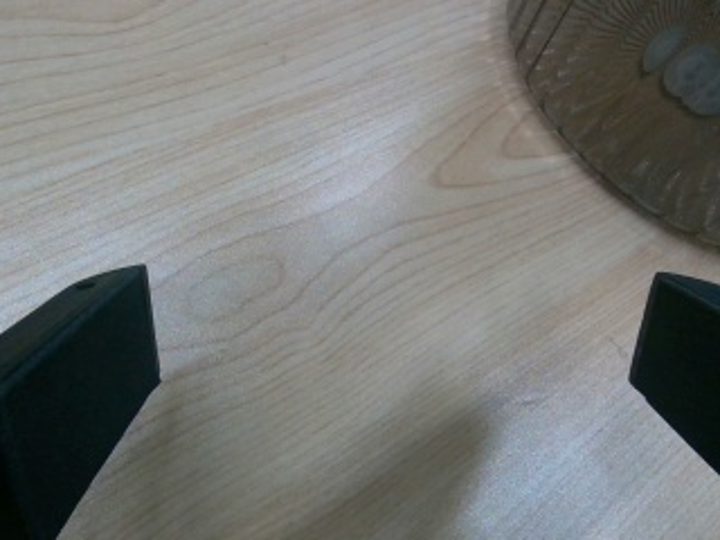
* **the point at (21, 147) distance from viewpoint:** 11.9 cm
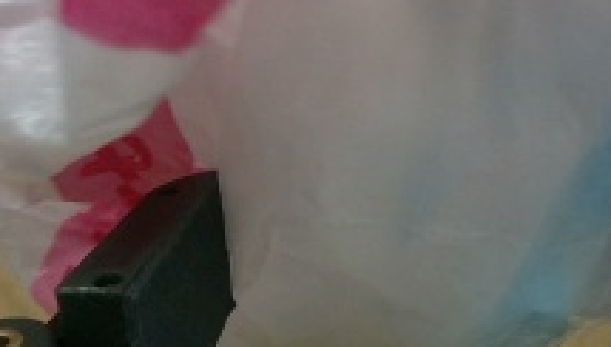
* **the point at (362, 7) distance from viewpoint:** 9.1 cm
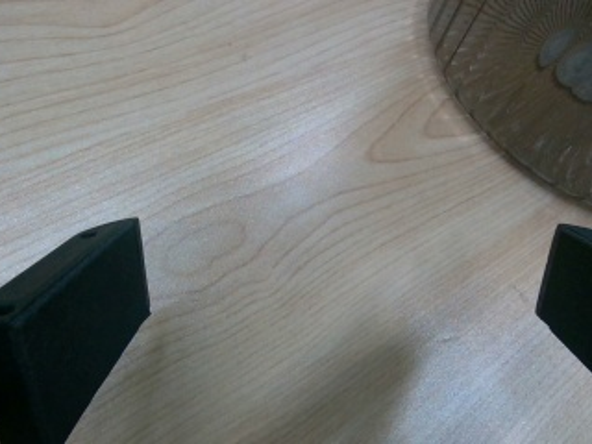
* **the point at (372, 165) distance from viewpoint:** 14.0 cm
